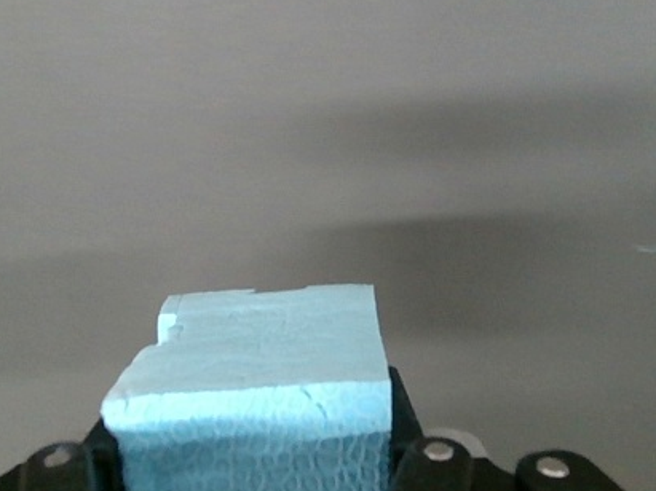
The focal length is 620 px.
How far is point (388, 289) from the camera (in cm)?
34.1
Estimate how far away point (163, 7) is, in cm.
30.5
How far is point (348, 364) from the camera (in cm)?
12.9
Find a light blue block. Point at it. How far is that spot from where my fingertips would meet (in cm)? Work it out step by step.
Where the fingertips would meet: pixel (267, 423), depth ≈ 16.4 cm
Light blue block: pixel (249, 421), depth ≈ 12.1 cm
Forward = object depth - fingertip depth = 12.1 - 16.4 = -4.3 cm
Right of the fingertips ≈ -0.1 cm
Down from the fingertips ≈ -1.7 cm
Distance = sqrt(forward^2 + right^2 + down^2) = sqrt((-4.3)^2 + (-0.1)^2 + (-1.7)^2) = 4.6 cm
